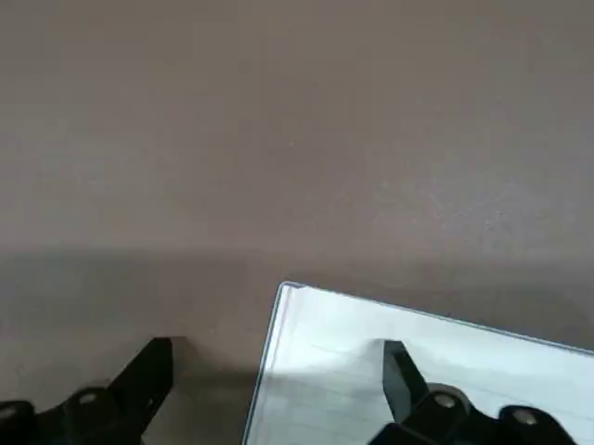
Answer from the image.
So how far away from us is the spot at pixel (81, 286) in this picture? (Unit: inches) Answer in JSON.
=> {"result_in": 5.9}
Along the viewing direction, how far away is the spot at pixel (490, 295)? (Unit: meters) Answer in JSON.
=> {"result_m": 0.151}
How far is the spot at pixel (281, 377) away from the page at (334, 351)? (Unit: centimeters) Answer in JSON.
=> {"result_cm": 2.4}
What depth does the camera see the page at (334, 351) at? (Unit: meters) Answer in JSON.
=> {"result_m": 0.141}
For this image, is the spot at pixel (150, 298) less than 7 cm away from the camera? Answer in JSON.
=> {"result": false}
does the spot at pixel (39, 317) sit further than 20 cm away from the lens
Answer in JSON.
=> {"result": false}
